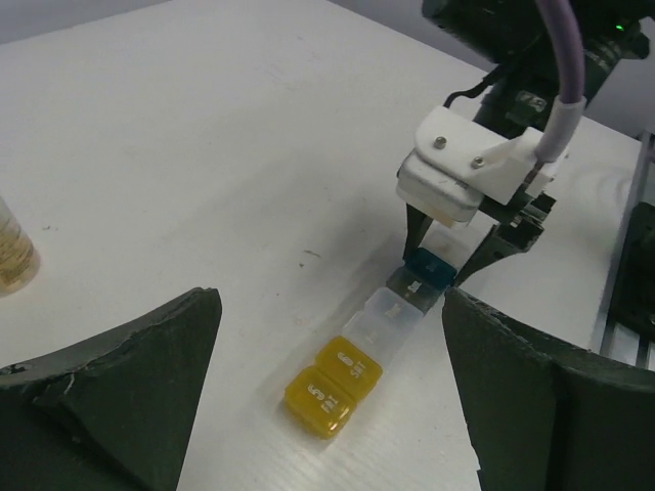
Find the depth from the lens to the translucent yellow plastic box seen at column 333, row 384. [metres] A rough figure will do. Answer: 0.25 metres
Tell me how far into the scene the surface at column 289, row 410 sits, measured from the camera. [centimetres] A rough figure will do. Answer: 26 centimetres
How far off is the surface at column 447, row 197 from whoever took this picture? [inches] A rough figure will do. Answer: 7 inches
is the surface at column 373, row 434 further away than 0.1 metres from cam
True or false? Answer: true
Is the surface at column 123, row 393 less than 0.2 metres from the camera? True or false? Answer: true
